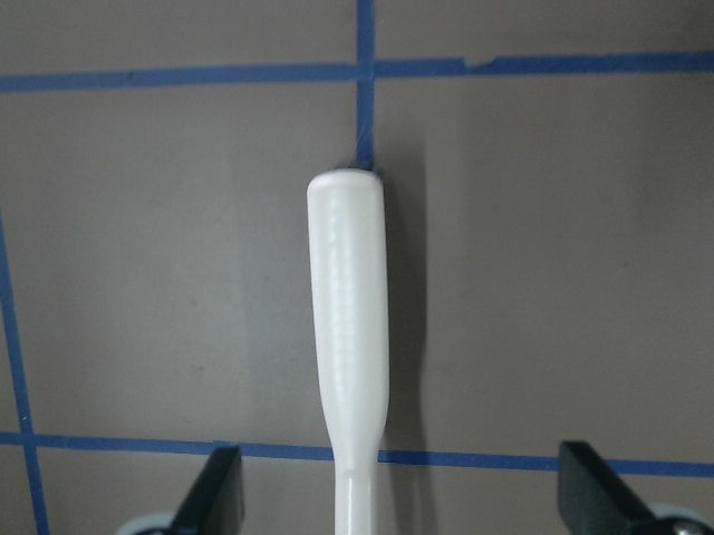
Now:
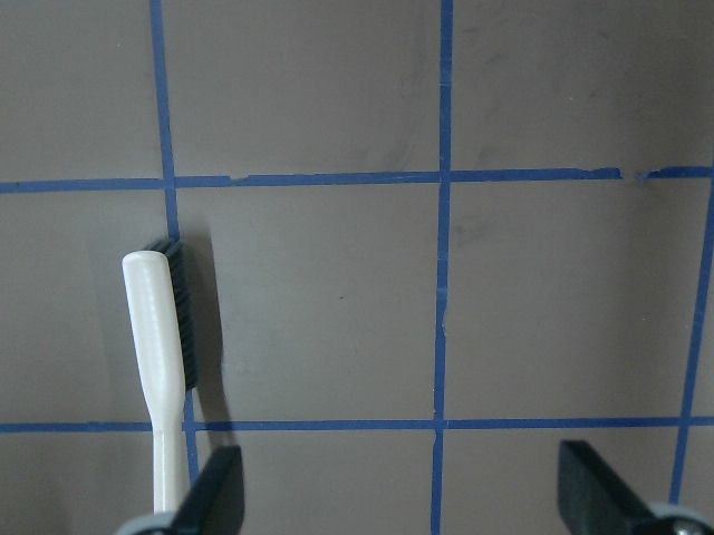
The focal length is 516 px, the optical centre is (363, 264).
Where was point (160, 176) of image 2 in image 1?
[351, 59]
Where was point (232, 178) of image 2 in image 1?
[468, 63]
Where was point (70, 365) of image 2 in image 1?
[193, 356]
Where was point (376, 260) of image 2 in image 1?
[696, 203]
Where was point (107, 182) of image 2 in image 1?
[267, 70]
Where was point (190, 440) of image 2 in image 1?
hidden
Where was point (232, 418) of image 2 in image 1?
[429, 448]
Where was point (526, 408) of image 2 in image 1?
out of view
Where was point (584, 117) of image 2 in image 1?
out of view
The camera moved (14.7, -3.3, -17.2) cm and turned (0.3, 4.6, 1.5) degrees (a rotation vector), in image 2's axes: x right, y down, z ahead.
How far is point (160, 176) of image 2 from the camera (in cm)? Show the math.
Same point in image 1: (351, 59)
Lens distortion: small
Corrected for the turn = (351, 59) rotated by (-0.3, -4.6, -1.5) degrees = (304, 62)
Parallax in x = 304 - 160 = 144 px
Pixels from centre = 304 - 363 = -59 px
Depth = (focal length * move right - pixels from centre * move ahead) / parallax = (516 * 14.7 - (-59) * (-17.2)) / 144 = (7585.2 - 1014.8) / 144 = 6570.4 / 144 = 45.6 cm
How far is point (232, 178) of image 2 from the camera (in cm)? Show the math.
Same point in image 1: (468, 63)
Lens distortion: small
Corrected for the turn = (468, 63) rotated by (-0.3, -4.6, -1.5) degrees = (420, 66)
Parallax in x = 420 - 232 = 188 px
Pixels from centre = 420 - 363 = 57 px
Depth = (focal length * move right - pixels from centre * move ahead) / parallax = (516 * 14.7 - 57 * (-17.2)) / 188 = (7585.2 - (-980.4)) / 188 = 8565.6 / 188 = 45.6 cm
